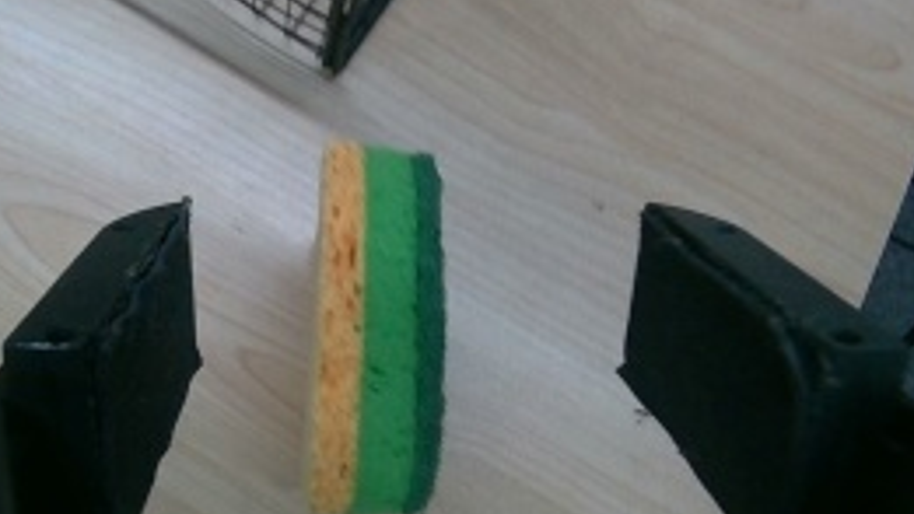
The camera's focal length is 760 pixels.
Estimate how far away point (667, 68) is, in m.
0.278
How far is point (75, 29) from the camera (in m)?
0.258
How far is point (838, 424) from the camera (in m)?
0.067
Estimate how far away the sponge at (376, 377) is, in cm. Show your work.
Physical size ≈ 7.7 cm
Endpoints: (376, 148), (376, 512)
Size in the image = 512 - 148 = 364 px
Depth = focal length * physical size / size in the image = 760 * 7.7 / 364 = 16.1 cm
